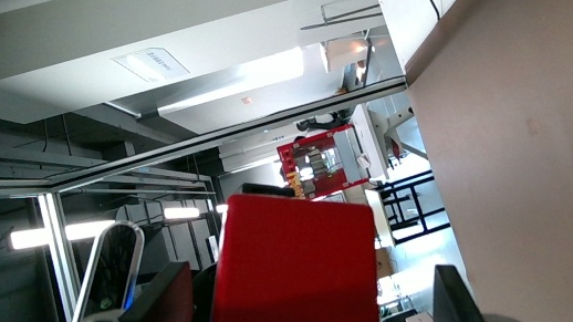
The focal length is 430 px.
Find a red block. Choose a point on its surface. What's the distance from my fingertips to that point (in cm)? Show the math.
Where the fingertips would meet: at (316, 276), depth ≈ 16.4 cm
Red block: at (295, 309), depth ≈ 13.8 cm
Ahead = object depth − fingertip depth = 13.8 − 16.4 = -2.6 cm
Right of the fingertips ≈ -0.5 cm
Down from the fingertips ≈ 0.2 cm
Straight-line distance = √(ahead² + right² + down²) = √((-2.6)² + (-0.5)² + 0.2²) = 2.7 cm
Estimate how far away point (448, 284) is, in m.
0.133
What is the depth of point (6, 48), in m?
2.543
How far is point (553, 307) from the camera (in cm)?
82.5
